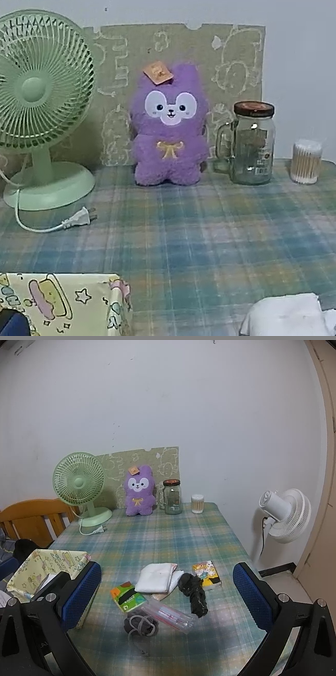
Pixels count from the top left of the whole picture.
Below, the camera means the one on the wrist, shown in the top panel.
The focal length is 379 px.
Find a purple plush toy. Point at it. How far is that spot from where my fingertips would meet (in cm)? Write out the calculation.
Where the fingertips would meet: at (182, 304), depth ≈ 13.1 cm
Purple plush toy: at (169, 129), depth ≈ 65.1 cm
Ahead = object depth - fingertip depth = 65.1 - 13.1 = 52.0 cm
Right of the fingertips ≈ -2.3 cm
Down from the fingertips ≈ -16.7 cm
Straight-line distance = √(ahead² + right² + down²) = √(52.0² + (-2.3)² + (-16.7)²) = 54.7 cm
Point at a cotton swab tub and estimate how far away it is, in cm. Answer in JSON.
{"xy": [306, 161], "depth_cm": 67.9}
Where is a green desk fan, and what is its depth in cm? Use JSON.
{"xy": [28, 108], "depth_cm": 49.2}
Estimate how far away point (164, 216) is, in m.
0.591
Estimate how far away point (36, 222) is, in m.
0.576
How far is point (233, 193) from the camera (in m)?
0.657
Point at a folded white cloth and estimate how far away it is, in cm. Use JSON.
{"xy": [291, 329], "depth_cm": 32.7}
